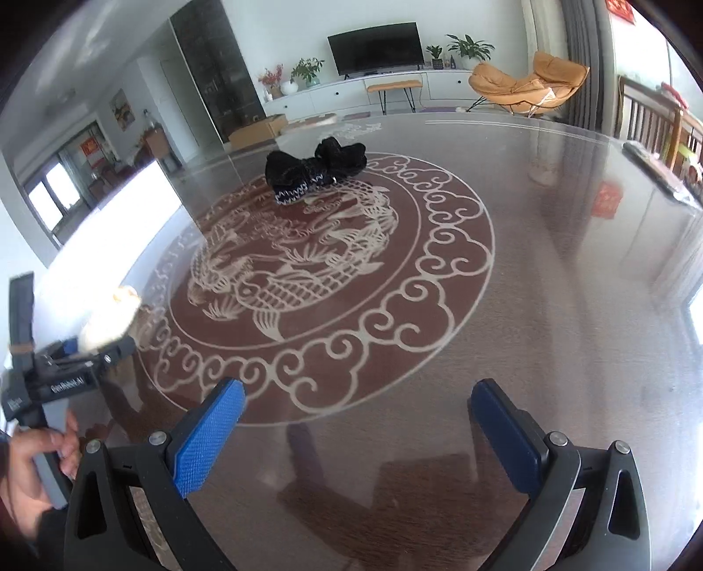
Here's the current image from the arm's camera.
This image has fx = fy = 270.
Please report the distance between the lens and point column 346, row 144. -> Roughly 356 mm.
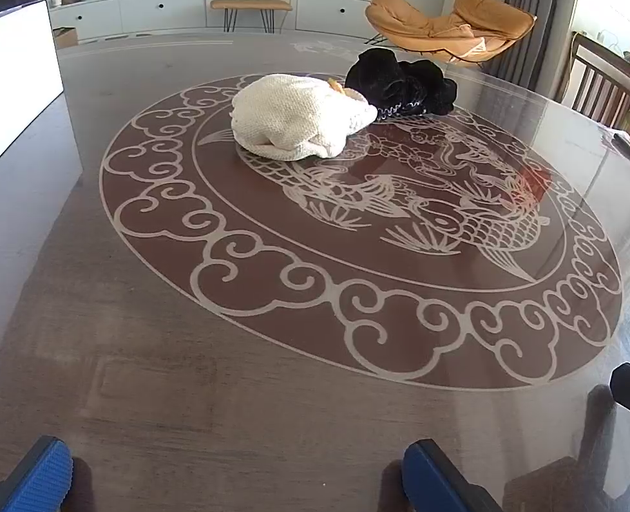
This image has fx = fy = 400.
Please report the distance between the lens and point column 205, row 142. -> Roughly 234 mm.
